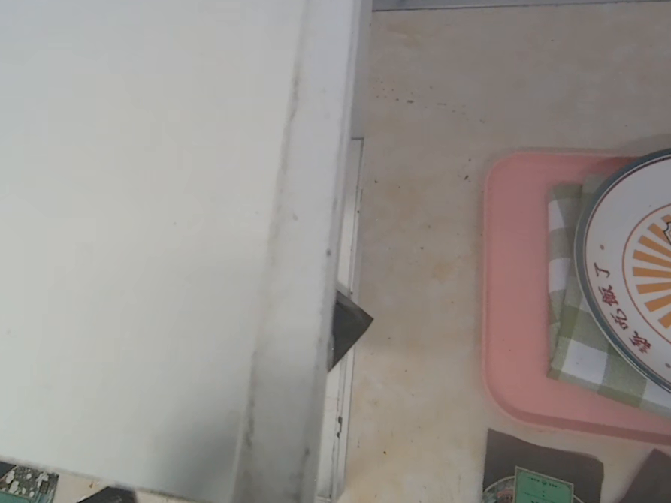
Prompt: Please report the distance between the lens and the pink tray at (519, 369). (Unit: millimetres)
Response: 433 mm

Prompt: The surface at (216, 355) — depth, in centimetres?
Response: 11.0 cm

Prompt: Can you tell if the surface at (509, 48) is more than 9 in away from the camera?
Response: yes

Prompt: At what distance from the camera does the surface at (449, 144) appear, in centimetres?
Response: 50.5 cm

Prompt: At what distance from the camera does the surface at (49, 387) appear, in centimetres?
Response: 10.8 cm

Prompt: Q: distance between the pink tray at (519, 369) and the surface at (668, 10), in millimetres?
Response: 357 mm

